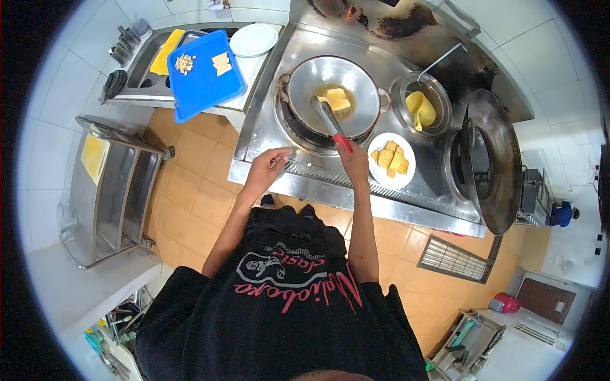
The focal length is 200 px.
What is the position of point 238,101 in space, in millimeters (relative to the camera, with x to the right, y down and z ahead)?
(-310, -353, 675)

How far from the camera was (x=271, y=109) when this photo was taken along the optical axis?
0.67m

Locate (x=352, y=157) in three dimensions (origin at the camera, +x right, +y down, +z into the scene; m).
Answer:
(0.089, -0.082, 0.478)

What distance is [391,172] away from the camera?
729 mm

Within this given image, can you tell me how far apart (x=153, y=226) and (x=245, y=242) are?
149.4cm

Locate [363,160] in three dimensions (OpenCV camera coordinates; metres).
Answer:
(0.120, -0.075, 0.485)

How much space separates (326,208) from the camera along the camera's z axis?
54.97 inches

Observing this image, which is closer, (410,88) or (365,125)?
(365,125)

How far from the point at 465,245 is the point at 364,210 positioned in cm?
206.3

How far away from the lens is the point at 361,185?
454 millimetres

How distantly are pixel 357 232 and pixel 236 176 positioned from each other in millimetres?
425

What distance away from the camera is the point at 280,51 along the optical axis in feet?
2.08

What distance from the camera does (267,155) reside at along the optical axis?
442 mm

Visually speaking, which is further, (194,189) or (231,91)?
(194,189)

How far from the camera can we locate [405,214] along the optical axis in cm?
72.5

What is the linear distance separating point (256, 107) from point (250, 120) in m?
0.06

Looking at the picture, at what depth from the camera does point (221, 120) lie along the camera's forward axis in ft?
4.34

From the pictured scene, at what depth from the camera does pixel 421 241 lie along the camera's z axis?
1.60 m

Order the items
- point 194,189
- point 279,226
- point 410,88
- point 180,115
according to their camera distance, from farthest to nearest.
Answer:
1. point 194,189
2. point 410,88
3. point 180,115
4. point 279,226

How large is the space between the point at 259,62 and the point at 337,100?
0.39m

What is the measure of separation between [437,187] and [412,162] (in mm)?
217

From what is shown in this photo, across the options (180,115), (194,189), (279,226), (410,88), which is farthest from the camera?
(194,189)

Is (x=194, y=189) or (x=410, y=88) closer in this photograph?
(x=410, y=88)
